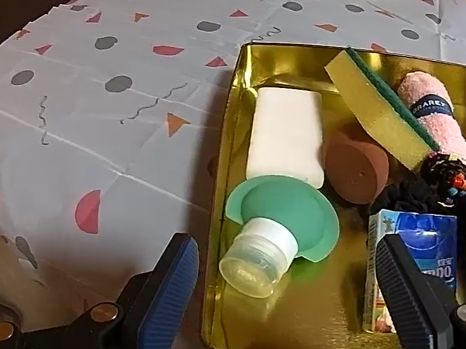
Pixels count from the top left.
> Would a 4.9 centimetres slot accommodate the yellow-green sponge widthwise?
Yep.
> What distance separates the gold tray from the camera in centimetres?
20.7 centimetres.
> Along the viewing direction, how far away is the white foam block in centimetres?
29.3 centimetres.
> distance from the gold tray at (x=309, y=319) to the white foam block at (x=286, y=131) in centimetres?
14.5 centimetres.
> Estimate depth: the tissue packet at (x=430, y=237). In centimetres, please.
20.4 centimetres.
